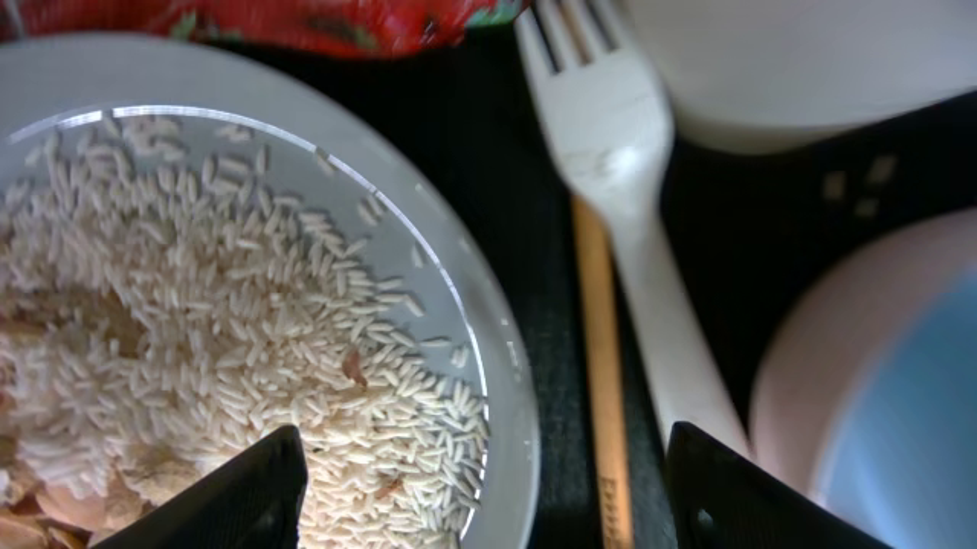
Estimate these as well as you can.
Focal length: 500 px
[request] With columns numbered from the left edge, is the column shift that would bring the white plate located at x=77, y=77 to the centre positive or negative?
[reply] positive
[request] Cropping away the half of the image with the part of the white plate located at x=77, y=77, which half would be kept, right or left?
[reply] right
